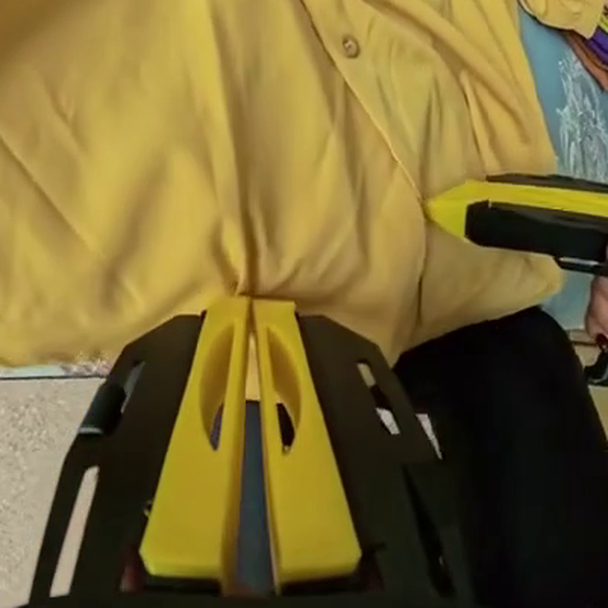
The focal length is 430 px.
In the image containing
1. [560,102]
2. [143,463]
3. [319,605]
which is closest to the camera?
[319,605]

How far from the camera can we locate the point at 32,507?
60.7cm

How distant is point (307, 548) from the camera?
63 mm

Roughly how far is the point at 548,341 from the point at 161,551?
427 mm

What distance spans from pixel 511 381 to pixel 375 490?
356mm

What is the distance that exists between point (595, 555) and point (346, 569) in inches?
16.77

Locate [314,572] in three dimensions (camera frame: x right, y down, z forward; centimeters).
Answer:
(0.3, 4.3, 6.0)

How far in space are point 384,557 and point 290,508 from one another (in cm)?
1.8

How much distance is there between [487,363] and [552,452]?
11.0 centimetres

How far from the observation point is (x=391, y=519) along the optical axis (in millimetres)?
68

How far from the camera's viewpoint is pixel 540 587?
0.315 metres

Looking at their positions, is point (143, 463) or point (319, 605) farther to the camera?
point (143, 463)

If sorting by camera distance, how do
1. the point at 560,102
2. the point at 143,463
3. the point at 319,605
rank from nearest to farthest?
the point at 319,605 → the point at 143,463 → the point at 560,102

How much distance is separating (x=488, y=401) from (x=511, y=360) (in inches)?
1.73

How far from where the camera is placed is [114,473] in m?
0.069

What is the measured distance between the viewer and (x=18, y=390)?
59.6cm

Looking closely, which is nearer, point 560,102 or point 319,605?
point 319,605

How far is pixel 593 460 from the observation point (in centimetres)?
36.6

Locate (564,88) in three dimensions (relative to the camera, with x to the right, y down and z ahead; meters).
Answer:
(0.402, -0.323, 0.540)

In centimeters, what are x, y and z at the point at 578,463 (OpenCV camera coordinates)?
(27.5, 15.1, 35.9)

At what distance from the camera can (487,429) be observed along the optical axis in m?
0.378

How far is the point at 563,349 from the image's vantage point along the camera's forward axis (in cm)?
39.5
